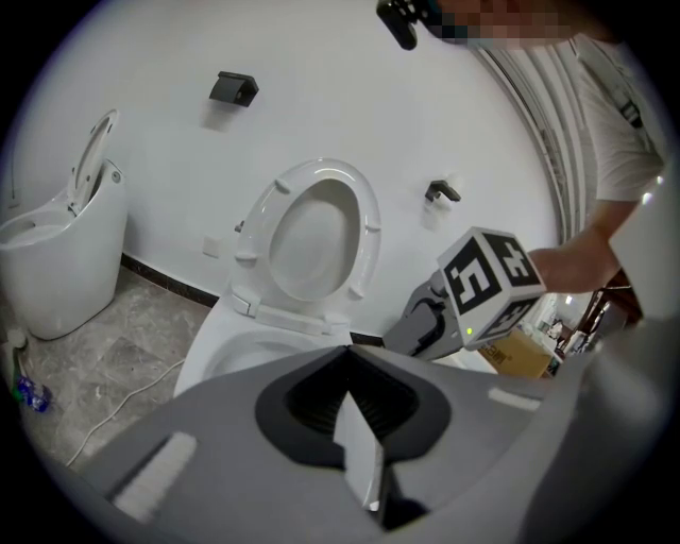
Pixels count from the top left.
(1) Pixel (232, 302) — depth?
Solution: 0.363 metres.
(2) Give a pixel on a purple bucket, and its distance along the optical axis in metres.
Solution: Not in view.
